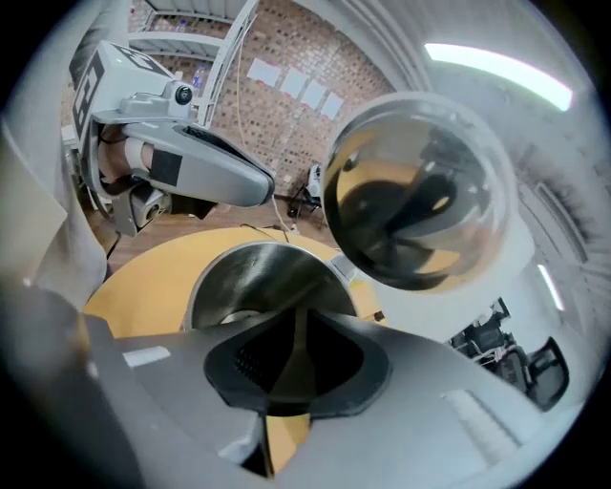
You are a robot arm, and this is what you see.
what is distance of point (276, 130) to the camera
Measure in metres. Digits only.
1.473
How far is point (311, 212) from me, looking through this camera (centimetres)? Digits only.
242.2
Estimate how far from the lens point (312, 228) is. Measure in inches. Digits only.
83.3
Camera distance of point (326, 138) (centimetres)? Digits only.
177.2
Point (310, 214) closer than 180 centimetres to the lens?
Nope
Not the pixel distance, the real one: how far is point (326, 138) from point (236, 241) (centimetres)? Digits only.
201.9
